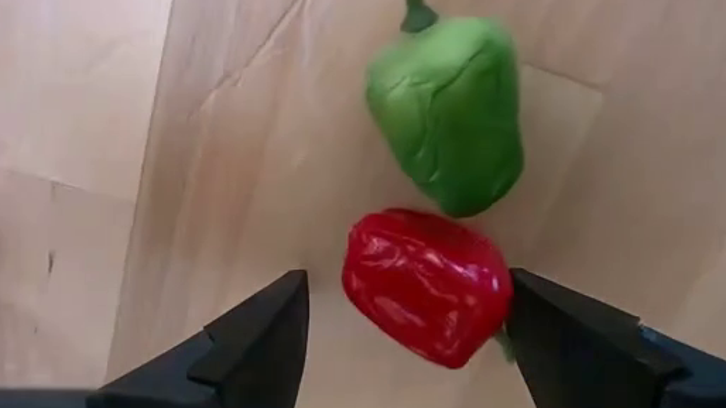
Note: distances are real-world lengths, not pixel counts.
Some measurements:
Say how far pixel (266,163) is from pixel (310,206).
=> 15 mm
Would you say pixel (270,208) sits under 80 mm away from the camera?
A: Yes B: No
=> B
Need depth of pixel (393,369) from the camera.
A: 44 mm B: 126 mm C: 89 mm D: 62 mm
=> B
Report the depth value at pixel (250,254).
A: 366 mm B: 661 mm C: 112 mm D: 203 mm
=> C
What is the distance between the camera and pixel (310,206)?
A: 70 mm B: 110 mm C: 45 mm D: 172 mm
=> B
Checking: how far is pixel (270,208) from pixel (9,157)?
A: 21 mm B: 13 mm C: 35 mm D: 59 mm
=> D
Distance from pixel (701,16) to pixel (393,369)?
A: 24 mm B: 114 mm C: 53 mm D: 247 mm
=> B
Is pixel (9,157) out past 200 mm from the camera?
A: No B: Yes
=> A
